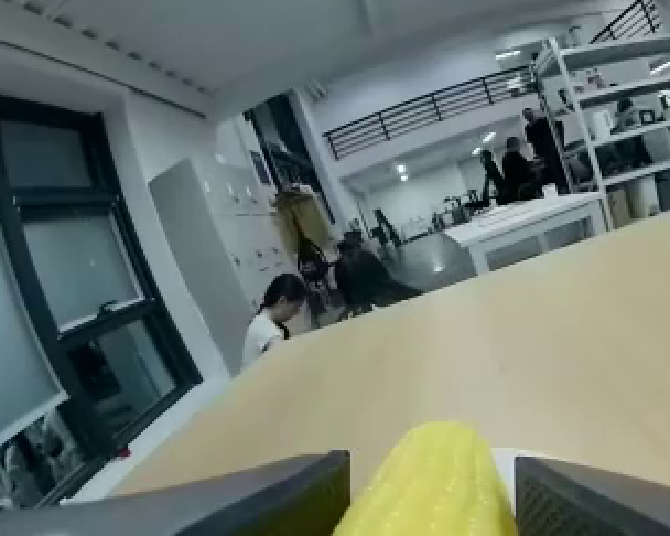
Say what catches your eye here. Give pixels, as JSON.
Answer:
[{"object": "plate", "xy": [505, 462]}]

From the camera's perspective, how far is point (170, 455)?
396 millimetres

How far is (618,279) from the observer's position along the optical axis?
0.953 feet

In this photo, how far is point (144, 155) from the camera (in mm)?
2406

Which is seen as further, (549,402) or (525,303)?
(525,303)

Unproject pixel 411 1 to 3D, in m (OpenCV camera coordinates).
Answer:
(0.551, -2.518, 2.642)

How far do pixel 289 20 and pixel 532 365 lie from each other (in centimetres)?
327.0

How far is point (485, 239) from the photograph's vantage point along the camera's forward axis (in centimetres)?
108.0

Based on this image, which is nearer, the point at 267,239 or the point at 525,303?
the point at 525,303

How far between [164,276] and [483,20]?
3.73 meters

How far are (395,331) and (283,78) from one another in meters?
3.40

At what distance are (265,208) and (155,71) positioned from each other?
1.51 metres

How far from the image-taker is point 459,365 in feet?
0.97

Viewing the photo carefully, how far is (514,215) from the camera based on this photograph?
1223mm

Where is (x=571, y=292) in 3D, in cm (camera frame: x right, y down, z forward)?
(27.4, 2.6, 32.1)

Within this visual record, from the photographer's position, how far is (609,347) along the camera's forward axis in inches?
7.64

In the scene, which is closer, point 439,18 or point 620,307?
point 620,307

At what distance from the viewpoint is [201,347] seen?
2433 mm
